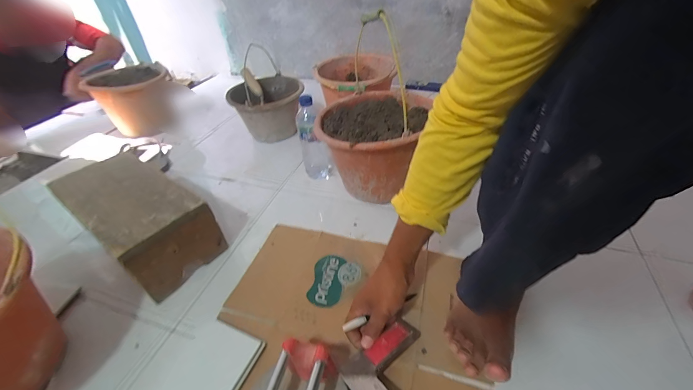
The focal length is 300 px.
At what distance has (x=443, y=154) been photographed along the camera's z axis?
378 millimetres

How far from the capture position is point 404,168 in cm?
65.9

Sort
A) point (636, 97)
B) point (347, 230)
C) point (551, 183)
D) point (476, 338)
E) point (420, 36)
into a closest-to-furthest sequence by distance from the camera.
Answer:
point (636, 97)
point (551, 183)
point (476, 338)
point (347, 230)
point (420, 36)

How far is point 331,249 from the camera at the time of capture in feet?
2.12

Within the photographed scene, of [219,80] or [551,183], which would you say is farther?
[219,80]

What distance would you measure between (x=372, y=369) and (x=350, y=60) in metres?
1.00

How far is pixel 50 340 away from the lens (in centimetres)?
45.6

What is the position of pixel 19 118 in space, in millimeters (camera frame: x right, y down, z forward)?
(-1313, -308, 1203)

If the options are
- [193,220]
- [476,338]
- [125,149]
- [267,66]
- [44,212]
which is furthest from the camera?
[267,66]

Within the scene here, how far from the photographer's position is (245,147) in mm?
1001

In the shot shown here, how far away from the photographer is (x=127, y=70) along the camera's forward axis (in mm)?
1112

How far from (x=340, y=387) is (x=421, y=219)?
26.4 centimetres

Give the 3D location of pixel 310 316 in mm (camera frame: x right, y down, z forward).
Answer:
(-64, 213, 526)

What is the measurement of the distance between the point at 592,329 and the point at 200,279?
2.338 ft

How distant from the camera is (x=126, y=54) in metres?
1.51

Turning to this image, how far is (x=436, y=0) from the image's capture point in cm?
111.6

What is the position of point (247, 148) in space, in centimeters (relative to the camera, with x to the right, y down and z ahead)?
(-32.8, -15.5, 99.6)

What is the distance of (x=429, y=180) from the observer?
0.40 meters

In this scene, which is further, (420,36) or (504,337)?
(420,36)

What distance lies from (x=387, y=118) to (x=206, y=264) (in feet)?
1.66

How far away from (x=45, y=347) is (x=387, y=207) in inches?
25.40

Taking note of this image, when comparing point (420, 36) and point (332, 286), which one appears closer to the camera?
point (332, 286)

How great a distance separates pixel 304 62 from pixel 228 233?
0.99 meters
